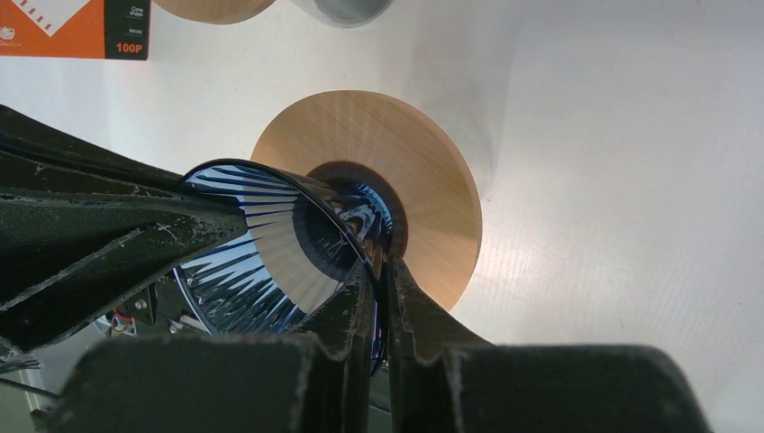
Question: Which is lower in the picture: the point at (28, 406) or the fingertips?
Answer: the point at (28, 406)

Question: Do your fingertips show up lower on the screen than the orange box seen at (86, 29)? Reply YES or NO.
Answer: YES

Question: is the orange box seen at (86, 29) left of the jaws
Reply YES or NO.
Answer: YES

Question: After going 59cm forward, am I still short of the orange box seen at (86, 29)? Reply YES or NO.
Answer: NO

